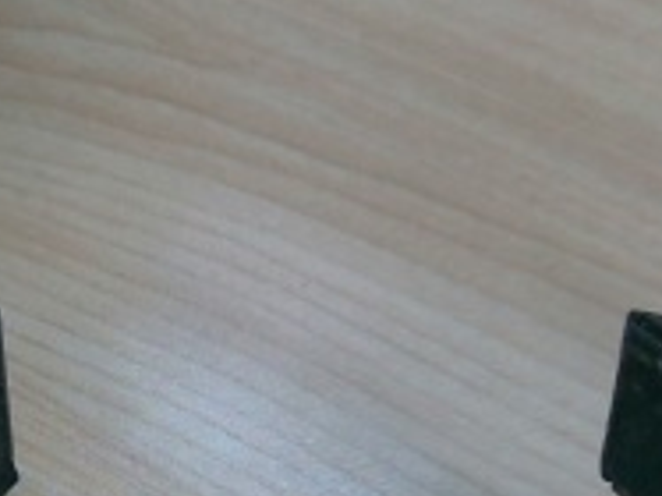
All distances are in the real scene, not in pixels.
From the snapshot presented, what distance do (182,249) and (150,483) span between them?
1.95 inches

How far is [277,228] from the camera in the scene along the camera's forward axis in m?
0.165

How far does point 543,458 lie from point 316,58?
10.4cm

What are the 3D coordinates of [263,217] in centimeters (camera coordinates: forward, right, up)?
(16.6, -1.5, 0.6)

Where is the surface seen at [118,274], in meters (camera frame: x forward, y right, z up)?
(0.158, -0.045, -0.006)

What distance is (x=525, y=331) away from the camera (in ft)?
0.509

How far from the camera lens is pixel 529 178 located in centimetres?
17.3

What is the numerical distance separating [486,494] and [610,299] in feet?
0.158

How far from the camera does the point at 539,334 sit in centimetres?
15.5

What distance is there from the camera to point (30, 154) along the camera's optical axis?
17.2 cm

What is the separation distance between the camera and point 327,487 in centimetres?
13.8

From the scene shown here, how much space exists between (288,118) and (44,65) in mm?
62

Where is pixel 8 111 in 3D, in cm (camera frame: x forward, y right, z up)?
(17.8, -7.7, 3.3)

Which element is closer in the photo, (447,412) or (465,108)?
(447,412)

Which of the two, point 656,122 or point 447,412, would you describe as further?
point 656,122

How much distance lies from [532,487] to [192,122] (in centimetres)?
10.6

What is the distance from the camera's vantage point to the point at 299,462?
140 millimetres

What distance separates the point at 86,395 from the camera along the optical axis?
0.145 metres

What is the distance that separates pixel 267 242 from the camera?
163mm

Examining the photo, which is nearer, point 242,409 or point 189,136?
point 242,409
